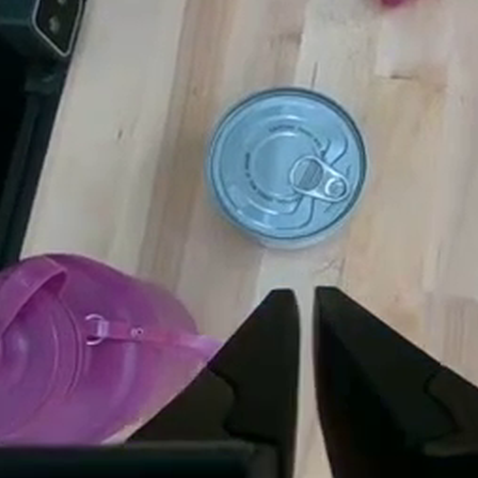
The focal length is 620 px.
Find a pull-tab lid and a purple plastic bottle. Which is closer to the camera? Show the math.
Pull-tab lid: pixel (286, 168), depth ≈ 32.9 cm
Purple plastic bottle: pixel (57, 347), depth ≈ 17.3 cm
Compare the depths: 17.3 < 32.9
Closer: purple plastic bottle
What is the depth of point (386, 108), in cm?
36.3
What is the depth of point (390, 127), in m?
0.36
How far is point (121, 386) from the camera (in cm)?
21.2
